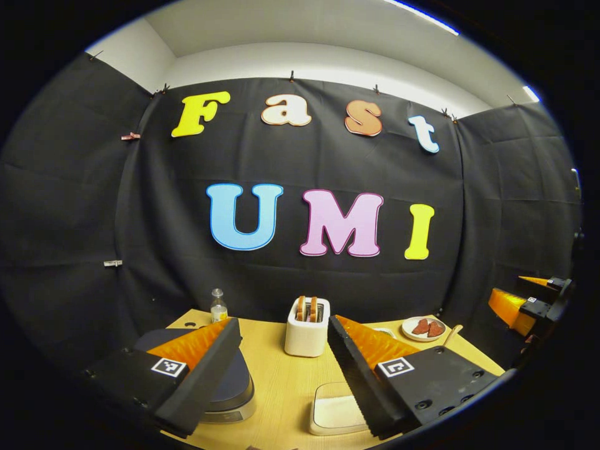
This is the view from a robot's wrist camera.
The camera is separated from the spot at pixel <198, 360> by 0.06m.
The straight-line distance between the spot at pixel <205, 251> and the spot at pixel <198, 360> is 0.78m.
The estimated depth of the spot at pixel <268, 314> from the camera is 0.77m.
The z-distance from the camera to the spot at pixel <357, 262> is 0.81m.
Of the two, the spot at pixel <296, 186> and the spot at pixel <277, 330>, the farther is the spot at pixel <296, 186>.
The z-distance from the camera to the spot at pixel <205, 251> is 0.76m.
